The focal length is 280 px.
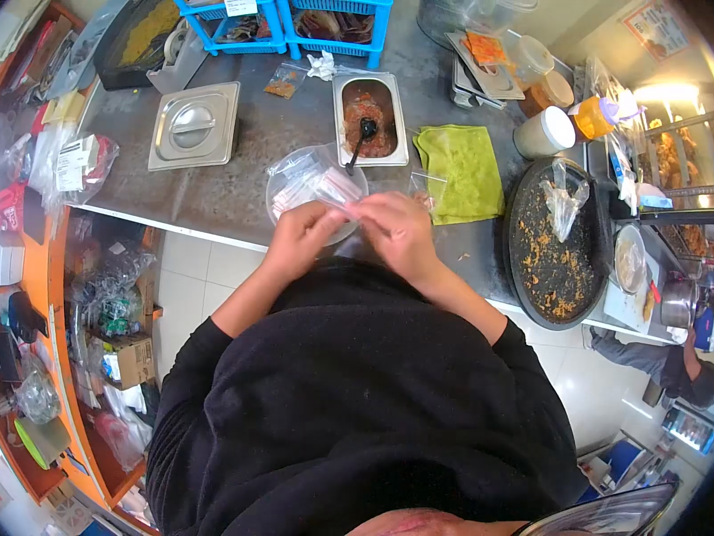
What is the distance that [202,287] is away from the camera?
4.327ft

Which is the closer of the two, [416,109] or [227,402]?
[227,402]

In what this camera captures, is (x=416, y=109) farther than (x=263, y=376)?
Yes

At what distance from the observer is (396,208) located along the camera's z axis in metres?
0.31

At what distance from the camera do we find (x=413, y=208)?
31.9 cm

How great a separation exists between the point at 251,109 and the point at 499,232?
575 mm

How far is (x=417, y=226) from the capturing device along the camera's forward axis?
31.2cm

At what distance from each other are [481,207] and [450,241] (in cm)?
9.7

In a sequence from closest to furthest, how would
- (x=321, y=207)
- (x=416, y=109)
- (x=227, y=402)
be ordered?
1. (x=227, y=402)
2. (x=321, y=207)
3. (x=416, y=109)

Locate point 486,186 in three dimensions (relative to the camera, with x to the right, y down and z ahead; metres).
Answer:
(0.266, -0.164, 0.502)

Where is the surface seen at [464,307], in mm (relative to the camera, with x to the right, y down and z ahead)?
(140, 51, 337)

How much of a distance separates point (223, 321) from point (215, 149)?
0.29 m

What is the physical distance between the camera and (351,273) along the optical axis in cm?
37.1

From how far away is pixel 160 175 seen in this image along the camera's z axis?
0.47 meters

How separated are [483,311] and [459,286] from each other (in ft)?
0.17

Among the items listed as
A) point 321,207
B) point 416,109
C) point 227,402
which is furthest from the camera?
point 416,109

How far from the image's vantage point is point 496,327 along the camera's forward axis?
0.34m

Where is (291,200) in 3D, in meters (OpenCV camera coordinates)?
(-0.115, -0.121, 0.472)

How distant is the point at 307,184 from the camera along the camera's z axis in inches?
18.81

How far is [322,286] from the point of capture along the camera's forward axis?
33.7cm

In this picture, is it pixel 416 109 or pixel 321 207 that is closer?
pixel 321 207

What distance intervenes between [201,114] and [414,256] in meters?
0.44

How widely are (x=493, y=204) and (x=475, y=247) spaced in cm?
9.6
